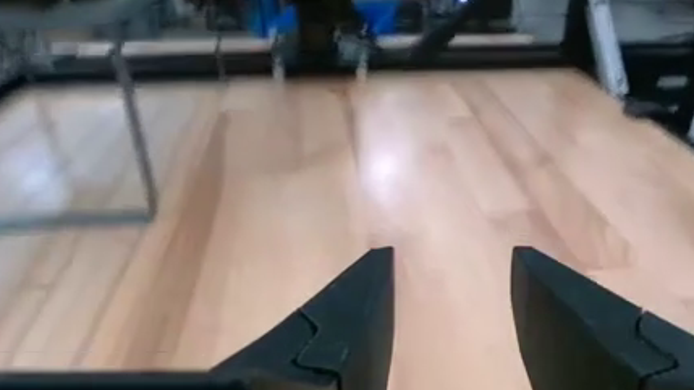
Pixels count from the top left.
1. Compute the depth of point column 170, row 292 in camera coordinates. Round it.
13 inches
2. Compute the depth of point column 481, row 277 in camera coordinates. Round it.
13 inches
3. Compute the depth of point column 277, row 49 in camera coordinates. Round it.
28 inches
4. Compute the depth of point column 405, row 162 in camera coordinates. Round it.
19 inches
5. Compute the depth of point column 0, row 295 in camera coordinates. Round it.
14 inches
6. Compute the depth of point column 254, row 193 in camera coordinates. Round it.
17 inches
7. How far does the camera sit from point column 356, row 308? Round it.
3 inches
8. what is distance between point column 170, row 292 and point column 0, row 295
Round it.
4 inches
